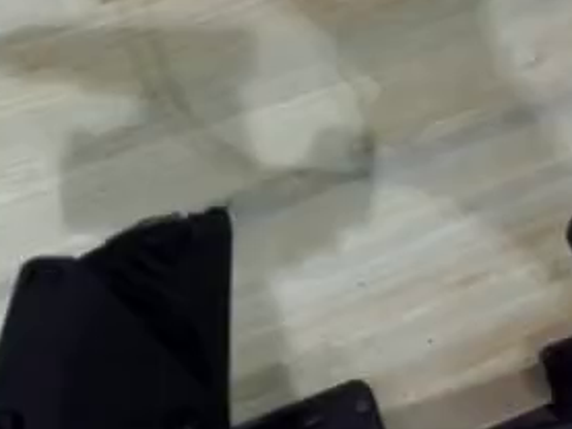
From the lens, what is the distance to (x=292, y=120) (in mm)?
489

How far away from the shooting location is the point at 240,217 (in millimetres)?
491

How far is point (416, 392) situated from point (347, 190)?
0.501 ft

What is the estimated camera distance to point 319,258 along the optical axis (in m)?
0.509

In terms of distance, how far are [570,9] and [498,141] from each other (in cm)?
10.3

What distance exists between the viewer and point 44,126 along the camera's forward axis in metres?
0.452

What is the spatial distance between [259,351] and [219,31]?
0.212 metres

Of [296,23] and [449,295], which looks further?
[449,295]

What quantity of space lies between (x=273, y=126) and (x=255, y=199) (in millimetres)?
49

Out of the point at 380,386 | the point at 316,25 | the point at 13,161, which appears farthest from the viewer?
the point at 380,386

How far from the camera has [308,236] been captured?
50.4 centimetres

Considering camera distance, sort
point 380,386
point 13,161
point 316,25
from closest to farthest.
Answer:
point 13,161 < point 316,25 < point 380,386

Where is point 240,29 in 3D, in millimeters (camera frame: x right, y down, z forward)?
(-29, -118, 472)

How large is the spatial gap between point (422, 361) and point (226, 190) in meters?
0.185

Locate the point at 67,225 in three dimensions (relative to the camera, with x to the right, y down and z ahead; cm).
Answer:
(-13.8, 0.7, 46.5)

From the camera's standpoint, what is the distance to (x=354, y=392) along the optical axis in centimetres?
52.1

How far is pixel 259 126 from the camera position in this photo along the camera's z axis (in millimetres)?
484

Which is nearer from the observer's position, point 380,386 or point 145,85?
point 145,85

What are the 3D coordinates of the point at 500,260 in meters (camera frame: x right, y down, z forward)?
(0.149, 0.032, 0.541)

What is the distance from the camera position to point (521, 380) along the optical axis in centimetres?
56.0

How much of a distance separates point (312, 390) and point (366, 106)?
19.6cm

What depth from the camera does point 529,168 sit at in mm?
535

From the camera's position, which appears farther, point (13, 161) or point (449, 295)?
point (449, 295)
